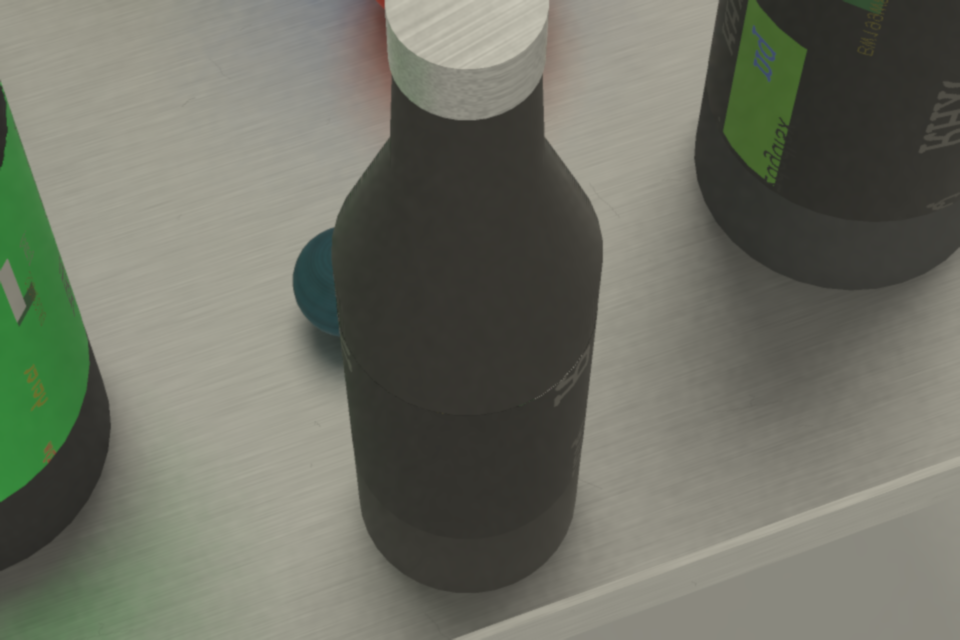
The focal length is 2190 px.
Of the surface at (x=438, y=136) and the surface at (x=730, y=50), the one nearer the lens is the surface at (x=438, y=136).
A straight line from the surface at (x=842, y=75) to the bottle at (x=467, y=303) would be 139 millimeters long.
With the bottle at (x=467, y=303) set to zero depth, the surface at (x=722, y=554) sits at 146 millimeters.
As far as I can tell, the surface at (x=682, y=268) is 638 millimeters from the camera.
The estimated distance from the surface at (x=722, y=554) to the surface at (x=346, y=278) is 176 millimeters.
Going straight from the surface at (x=682, y=268) to the surface at (x=11, y=177) covers 226 millimeters.
The estimated distance from the surface at (x=438, y=136) to the surface at (x=730, y=50) is 184 millimeters.
From the viewpoint of this photo, the surface at (x=11, y=177) is 481 millimeters away.
